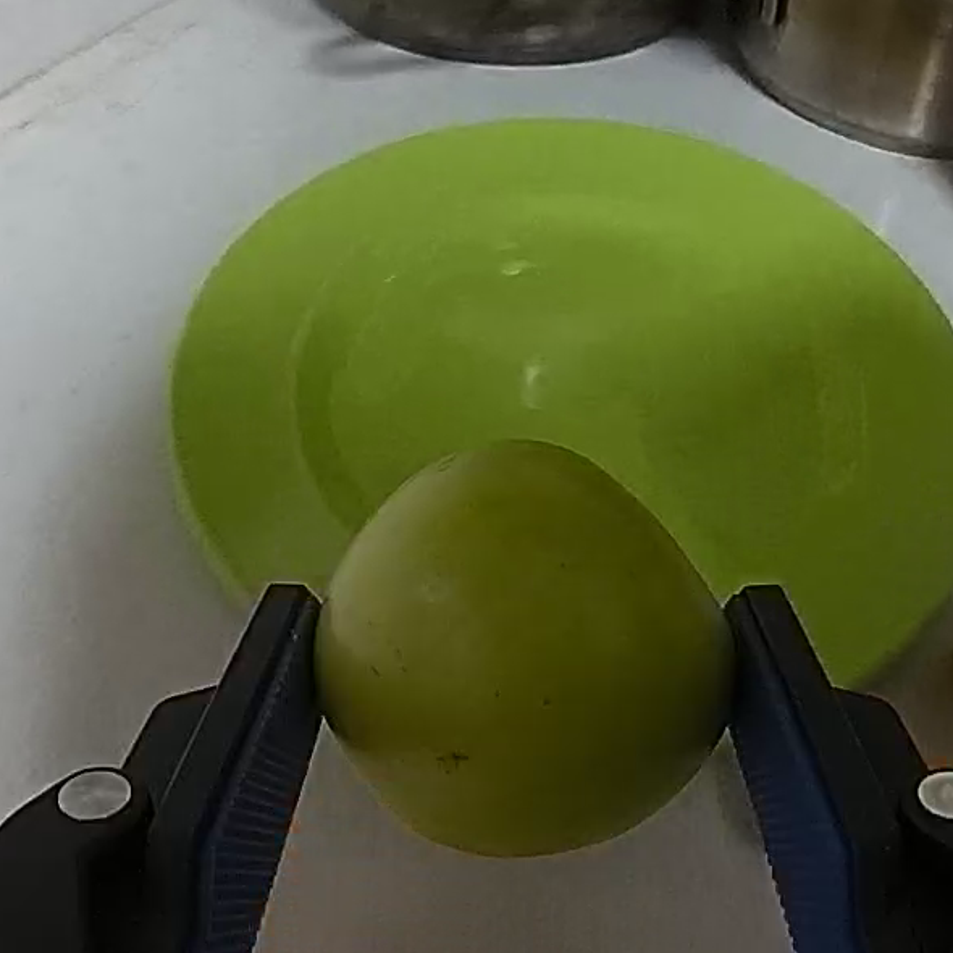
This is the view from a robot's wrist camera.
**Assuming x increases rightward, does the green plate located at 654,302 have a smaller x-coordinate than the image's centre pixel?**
no

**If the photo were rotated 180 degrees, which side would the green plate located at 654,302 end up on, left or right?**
left

